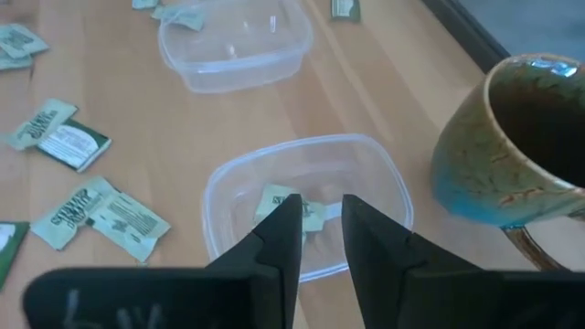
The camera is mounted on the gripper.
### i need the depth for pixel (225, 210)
9.9 inches

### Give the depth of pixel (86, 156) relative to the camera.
10.5 inches

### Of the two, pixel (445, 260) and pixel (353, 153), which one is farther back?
pixel (353, 153)

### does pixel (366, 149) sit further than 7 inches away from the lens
yes

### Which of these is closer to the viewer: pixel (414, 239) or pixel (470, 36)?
pixel (414, 239)

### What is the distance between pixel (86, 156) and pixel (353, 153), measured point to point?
9.5 inches

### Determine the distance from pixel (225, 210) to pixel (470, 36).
13.8 inches

